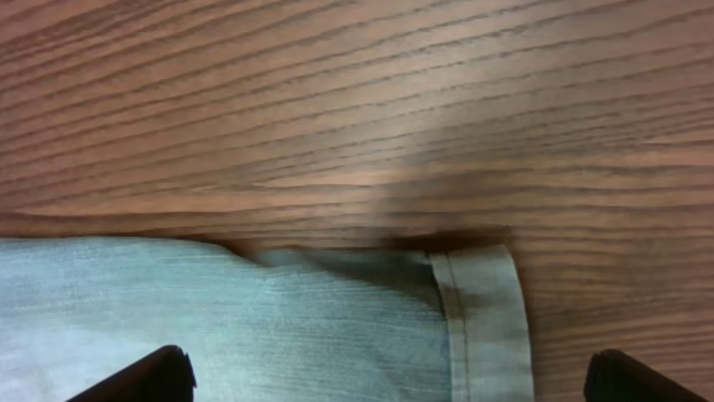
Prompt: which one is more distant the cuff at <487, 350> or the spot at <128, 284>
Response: The spot at <128, 284>.

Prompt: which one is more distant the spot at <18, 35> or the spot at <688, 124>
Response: The spot at <18, 35>.

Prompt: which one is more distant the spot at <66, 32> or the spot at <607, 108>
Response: The spot at <66, 32>.

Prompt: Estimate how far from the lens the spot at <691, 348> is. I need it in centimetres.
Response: 20.7 cm.

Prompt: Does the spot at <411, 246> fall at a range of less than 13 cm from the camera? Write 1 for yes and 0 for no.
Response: 0

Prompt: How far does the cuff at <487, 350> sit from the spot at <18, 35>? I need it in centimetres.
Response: 27.9 cm.

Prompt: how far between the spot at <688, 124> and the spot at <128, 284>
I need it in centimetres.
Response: 27.8 cm.

